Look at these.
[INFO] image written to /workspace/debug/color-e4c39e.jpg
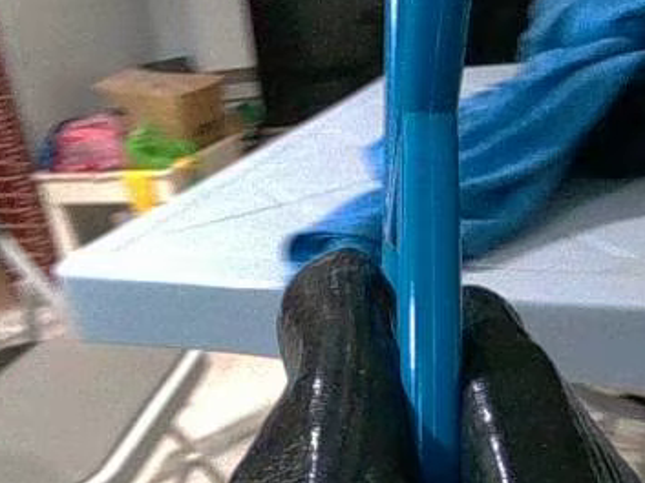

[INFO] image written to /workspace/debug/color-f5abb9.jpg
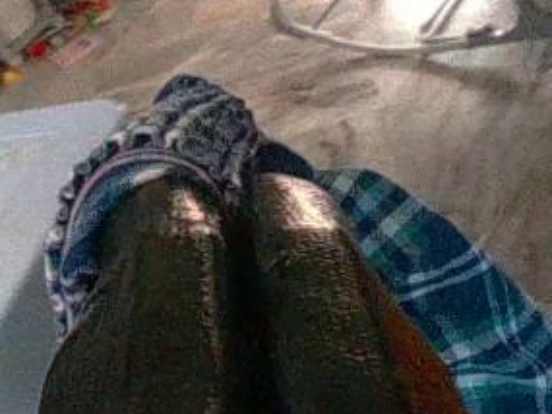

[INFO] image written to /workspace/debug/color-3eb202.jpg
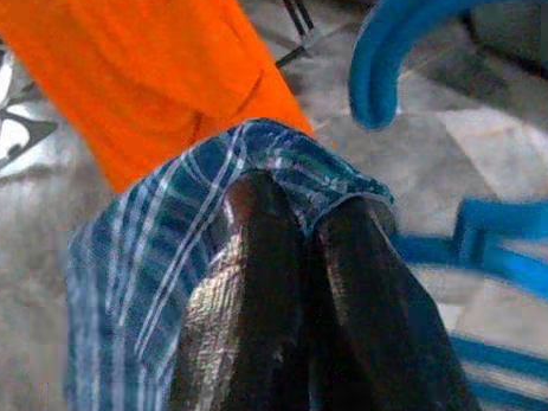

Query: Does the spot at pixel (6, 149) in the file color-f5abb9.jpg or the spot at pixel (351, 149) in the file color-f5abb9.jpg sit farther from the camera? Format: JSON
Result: {"value": "spot at pixel (351, 149) in the file color-f5abb9.jpg"}
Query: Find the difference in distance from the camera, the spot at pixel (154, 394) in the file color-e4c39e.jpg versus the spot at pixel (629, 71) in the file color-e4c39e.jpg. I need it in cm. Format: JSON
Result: {"value_cm": 50.1}
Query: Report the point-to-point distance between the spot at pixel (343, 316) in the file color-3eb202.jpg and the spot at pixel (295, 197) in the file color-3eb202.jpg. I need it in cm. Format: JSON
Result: {"value_cm": 3.0}
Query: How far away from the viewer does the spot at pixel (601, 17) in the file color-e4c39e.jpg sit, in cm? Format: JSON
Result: {"value_cm": 46.4}
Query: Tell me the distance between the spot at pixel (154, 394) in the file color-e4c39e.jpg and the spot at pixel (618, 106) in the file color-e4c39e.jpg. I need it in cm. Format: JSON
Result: {"value_cm": 67.9}
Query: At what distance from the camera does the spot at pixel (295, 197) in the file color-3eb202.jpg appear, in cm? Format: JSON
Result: {"value_cm": 8.7}
